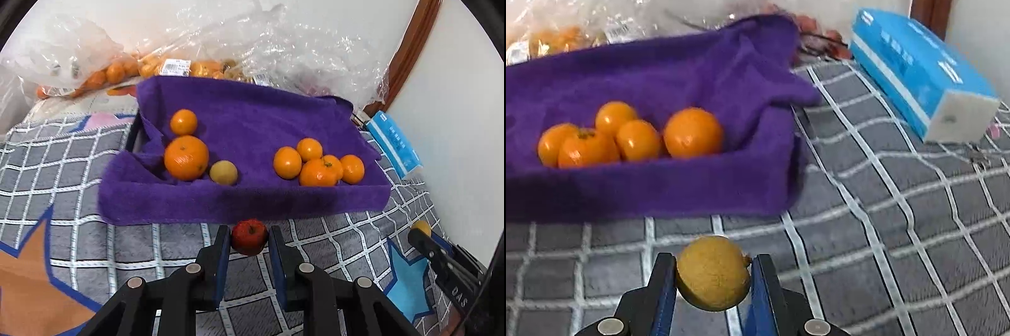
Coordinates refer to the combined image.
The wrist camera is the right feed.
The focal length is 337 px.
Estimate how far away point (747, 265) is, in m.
0.111
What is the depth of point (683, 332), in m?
0.153
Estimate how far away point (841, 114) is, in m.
0.269
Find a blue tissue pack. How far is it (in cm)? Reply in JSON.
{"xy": [920, 80], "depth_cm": 22.3}
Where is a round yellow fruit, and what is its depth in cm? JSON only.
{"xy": [713, 279], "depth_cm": 10.2}
